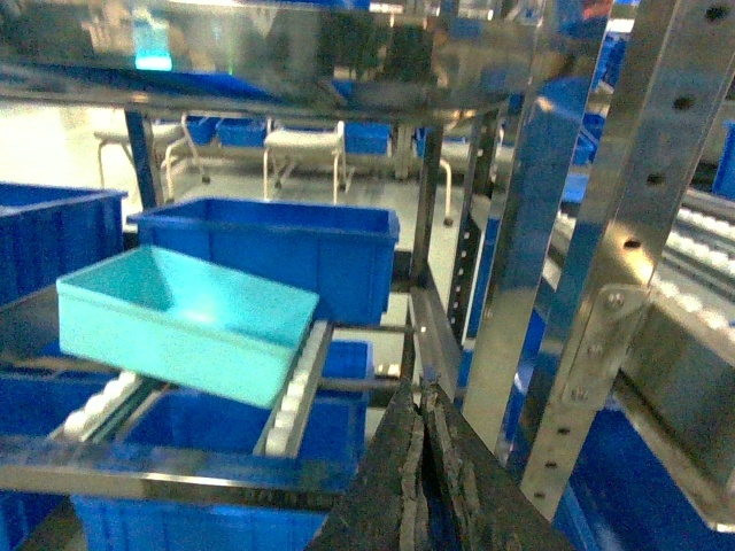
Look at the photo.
How much distance separates the camera from point (670, 211)?
0.314 meters
Tell me if point (108, 238) is nearer to the camera than 2 meters. True or false?
True
How far into the scene is point (678, 321), counting from the camera?
0.327 meters
How far is point (697, 101) from me, looking through this camera?
0.277 meters
Distance, point (701, 435) to point (697, 101)?
0.216 meters
Measure how far point (271, 377) and point (108, 238) are from each other.
0.648 meters
Measure how far point (497, 336) and point (670, 211) are from each other.
0.162 meters
What's the front-to-back distance from point (701, 435) to point (271, 377), relative to the camera?
0.288 meters
